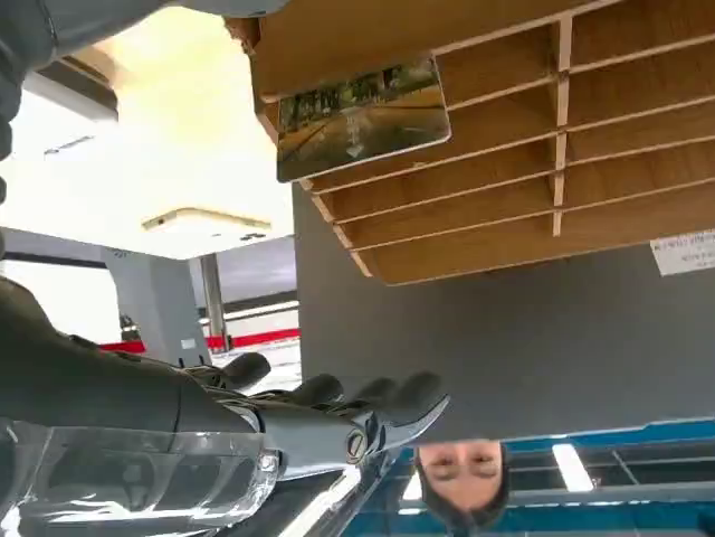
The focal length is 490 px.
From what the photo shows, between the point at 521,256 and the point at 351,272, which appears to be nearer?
the point at 521,256

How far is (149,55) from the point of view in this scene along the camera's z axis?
0.23 meters

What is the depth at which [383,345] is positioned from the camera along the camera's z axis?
350 millimetres

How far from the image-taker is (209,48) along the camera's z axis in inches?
9.39

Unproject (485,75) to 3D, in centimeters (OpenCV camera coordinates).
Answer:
(4.2, -6.4, 16.3)

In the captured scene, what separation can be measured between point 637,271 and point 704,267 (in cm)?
3.8

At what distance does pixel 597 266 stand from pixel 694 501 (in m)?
4.19

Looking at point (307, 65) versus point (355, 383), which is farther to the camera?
point (355, 383)

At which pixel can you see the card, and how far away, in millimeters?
[362, 115], 141 millimeters

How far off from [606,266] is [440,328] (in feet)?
0.38

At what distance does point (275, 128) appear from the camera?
6.51 inches

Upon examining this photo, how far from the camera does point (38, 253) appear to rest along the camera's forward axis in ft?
9.54

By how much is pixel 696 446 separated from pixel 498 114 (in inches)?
224.70

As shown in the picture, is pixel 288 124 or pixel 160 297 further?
pixel 160 297

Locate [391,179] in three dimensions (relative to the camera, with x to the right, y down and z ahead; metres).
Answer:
(0.015, -0.039, 0.213)

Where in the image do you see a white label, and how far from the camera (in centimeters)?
[711,247], 31.9 centimeters

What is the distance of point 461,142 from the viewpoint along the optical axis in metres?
0.18

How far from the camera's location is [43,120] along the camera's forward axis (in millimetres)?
229

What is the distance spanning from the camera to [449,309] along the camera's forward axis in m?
0.34
